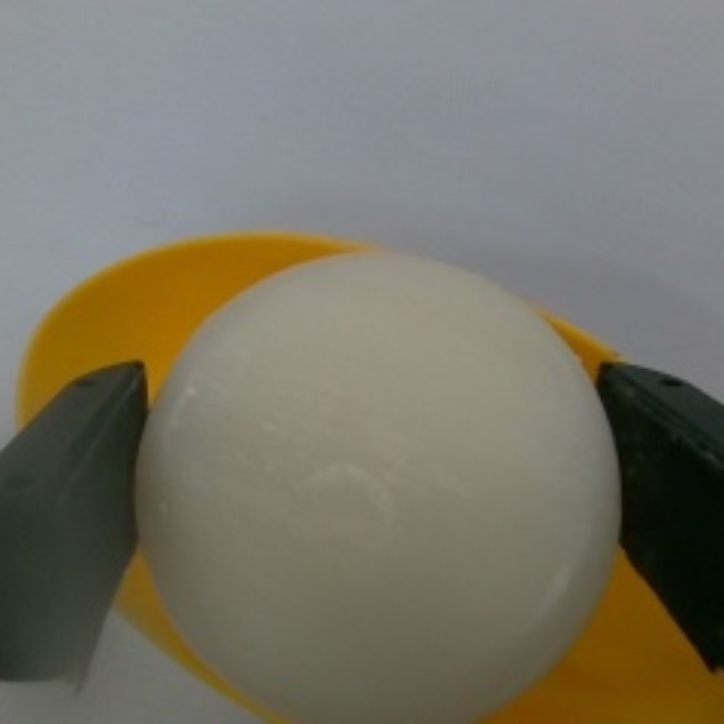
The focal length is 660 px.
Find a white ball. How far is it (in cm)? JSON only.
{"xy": [378, 484], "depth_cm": 7.7}
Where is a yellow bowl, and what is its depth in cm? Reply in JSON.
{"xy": [631, 677], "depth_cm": 9.5}
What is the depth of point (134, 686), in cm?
15.6
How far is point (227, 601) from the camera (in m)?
0.079
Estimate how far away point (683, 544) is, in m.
0.076
